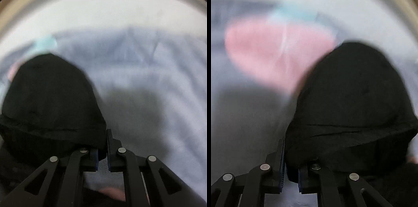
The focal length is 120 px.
The pale lavender sheet near <246, 126> sits 113 mm from the camera.
Along the camera's viewing axis, the spot at pixel <239, 11> is 159 mm out.
Of the spot at pixel <232, 34> and the spot at pixel <253, 159>, the one sitting further away is the spot at pixel <232, 34>.
Along the camera's viewing axis, the spot at pixel <233, 41> is 142 mm out.
